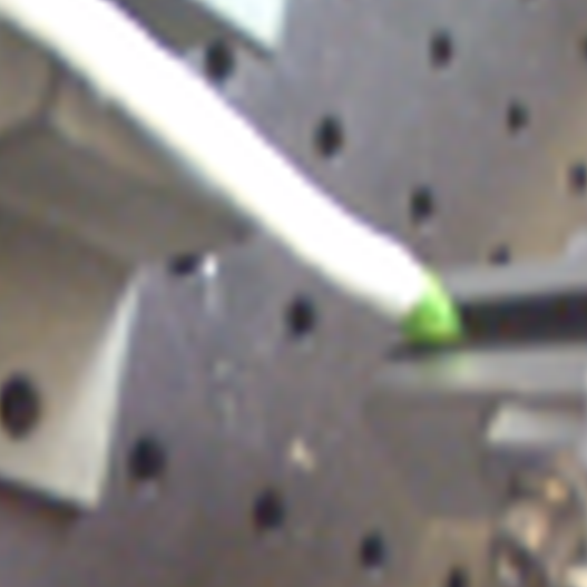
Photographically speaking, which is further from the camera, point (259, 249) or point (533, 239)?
point (533, 239)

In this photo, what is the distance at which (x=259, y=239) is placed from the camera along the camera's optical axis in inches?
6.75

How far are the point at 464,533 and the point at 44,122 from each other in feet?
0.398

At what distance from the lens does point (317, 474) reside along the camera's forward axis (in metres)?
0.178

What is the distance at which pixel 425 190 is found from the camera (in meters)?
0.204

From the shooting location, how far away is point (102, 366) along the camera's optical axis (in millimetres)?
146

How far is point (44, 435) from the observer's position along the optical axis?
5.48 inches

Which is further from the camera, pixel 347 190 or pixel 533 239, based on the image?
pixel 533 239

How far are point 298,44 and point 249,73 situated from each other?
0.012m

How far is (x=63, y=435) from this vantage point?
141mm

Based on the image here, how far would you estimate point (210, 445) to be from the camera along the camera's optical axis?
163mm

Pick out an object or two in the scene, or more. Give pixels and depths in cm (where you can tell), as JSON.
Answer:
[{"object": "fixture", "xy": [53, 249], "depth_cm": 14.2}, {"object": "cable", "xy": [24, 4]}]

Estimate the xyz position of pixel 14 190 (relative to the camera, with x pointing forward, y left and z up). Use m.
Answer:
(0.133, 0.037, 0.010)

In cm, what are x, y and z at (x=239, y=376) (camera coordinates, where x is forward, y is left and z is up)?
(16.8, 0.9, -1.0)

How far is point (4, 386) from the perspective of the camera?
15.3 centimetres

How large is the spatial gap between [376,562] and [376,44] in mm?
75

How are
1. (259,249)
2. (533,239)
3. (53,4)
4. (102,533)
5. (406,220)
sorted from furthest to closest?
(533,239) > (406,220) > (259,249) > (102,533) > (53,4)

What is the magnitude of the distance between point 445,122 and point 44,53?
105 millimetres
